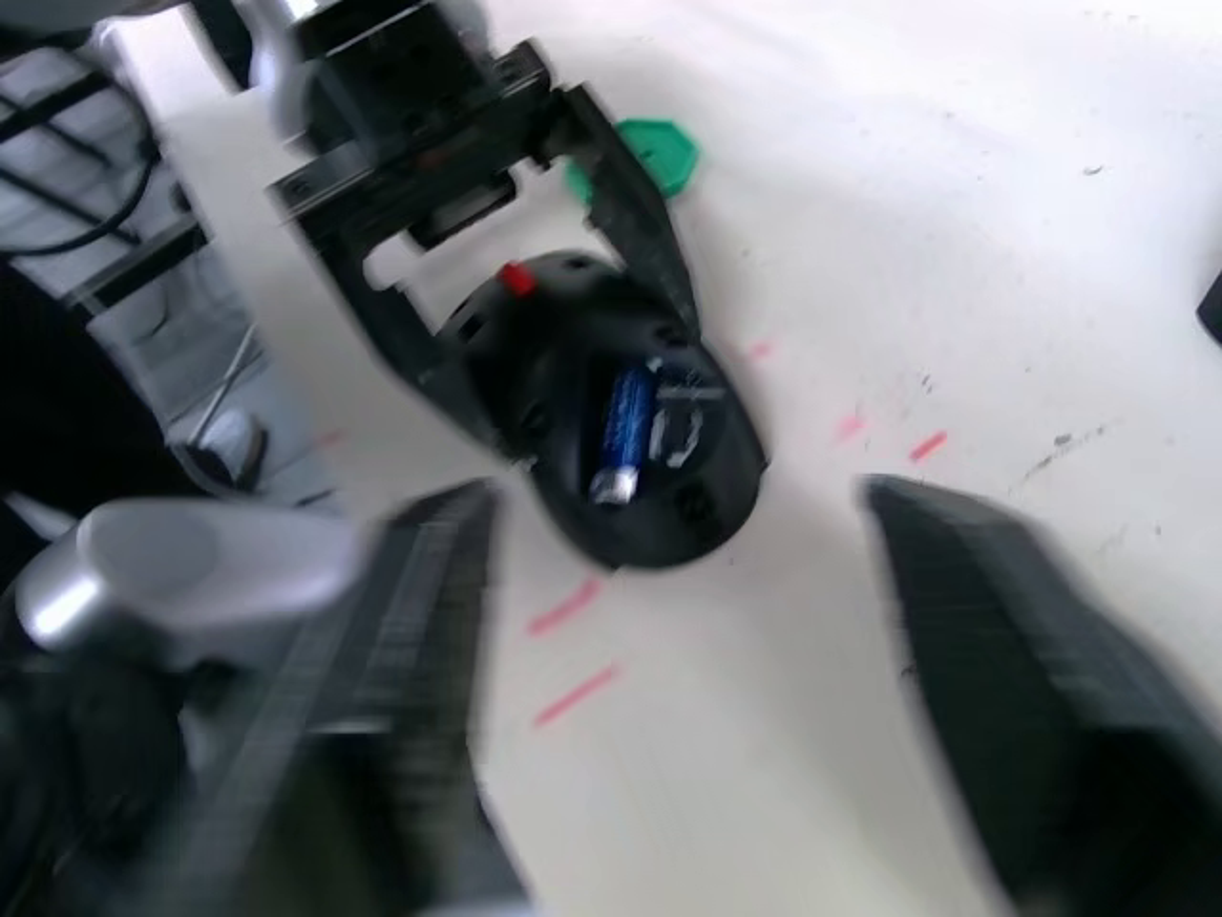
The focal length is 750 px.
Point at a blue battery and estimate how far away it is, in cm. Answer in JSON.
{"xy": [631, 409], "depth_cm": 18.0}
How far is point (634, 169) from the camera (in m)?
0.20
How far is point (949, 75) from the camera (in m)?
0.25
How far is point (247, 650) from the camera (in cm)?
38.2
